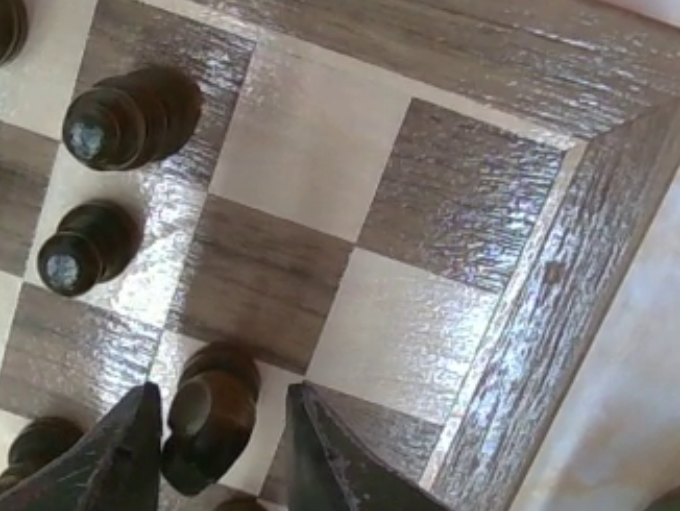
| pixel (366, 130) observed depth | 15.7 cm |
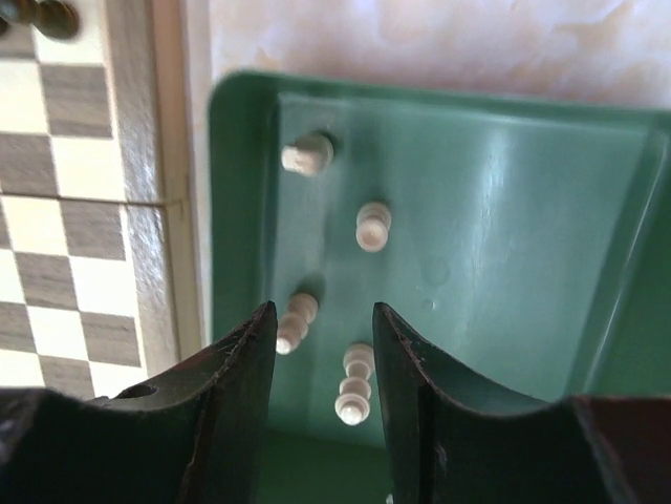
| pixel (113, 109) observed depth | 17.4 cm |
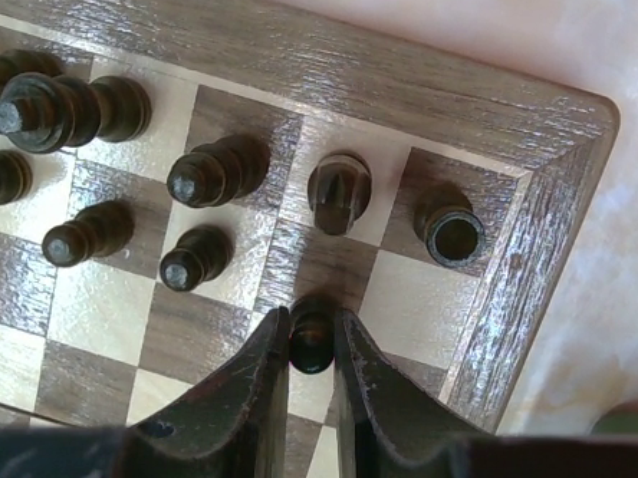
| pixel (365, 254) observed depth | 16.2 cm |
